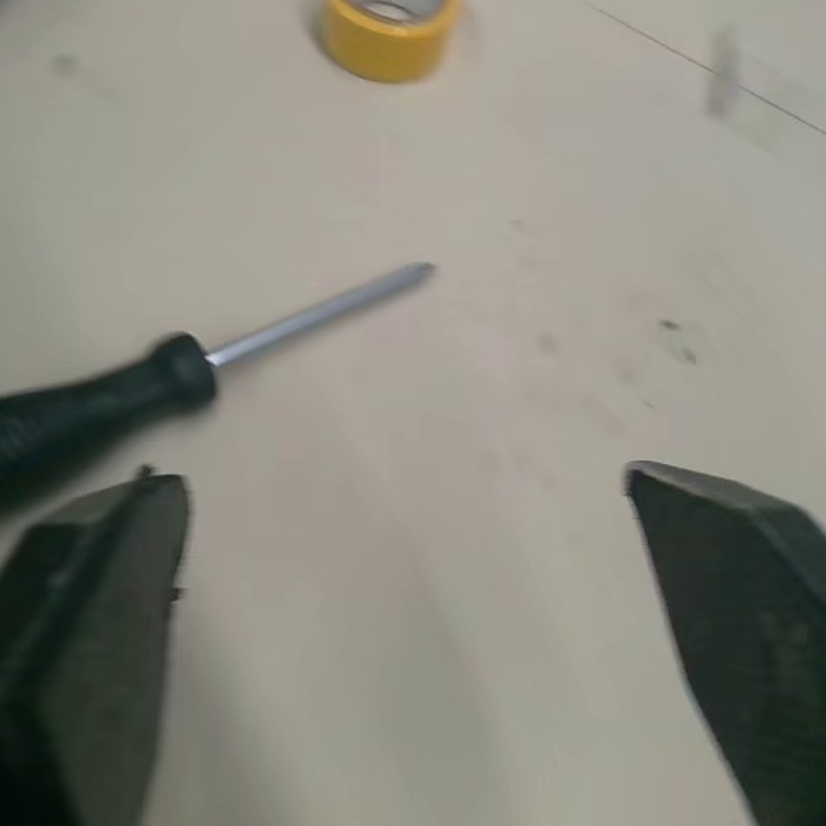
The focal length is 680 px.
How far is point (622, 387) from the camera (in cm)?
18.5
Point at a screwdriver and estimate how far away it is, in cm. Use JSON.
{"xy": [11, 447], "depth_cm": 14.3}
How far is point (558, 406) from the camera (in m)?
0.179
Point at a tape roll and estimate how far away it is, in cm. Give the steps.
Position in the image: (388, 40)
Edges: (324, 40), (445, 40)
Apparent size = 445 - 324 = 121 px
True size ≈ 3.9 cm
Depth = focal length · true size / apparent size = 680 · 3.9 / 121 = 21.9 cm
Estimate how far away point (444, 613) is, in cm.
15.0
